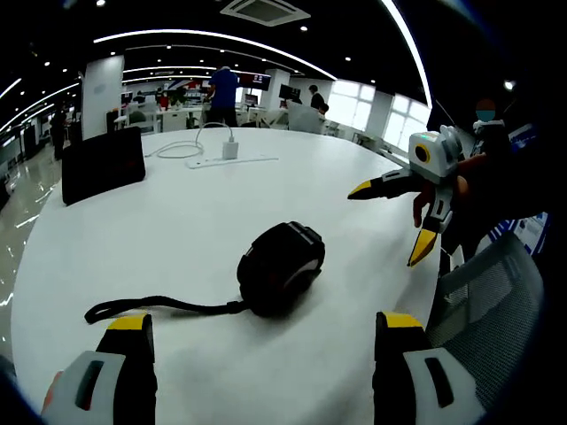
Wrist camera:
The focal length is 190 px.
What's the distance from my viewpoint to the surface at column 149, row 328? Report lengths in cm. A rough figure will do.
about 8 centimeters
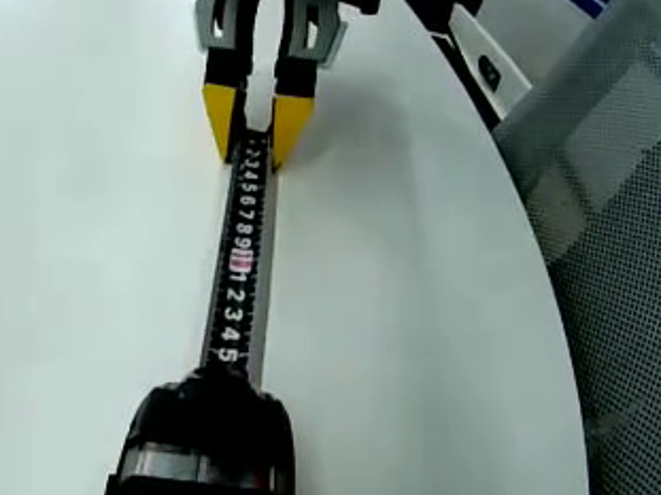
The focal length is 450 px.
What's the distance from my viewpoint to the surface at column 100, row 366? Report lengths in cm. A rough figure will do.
about 17 centimeters
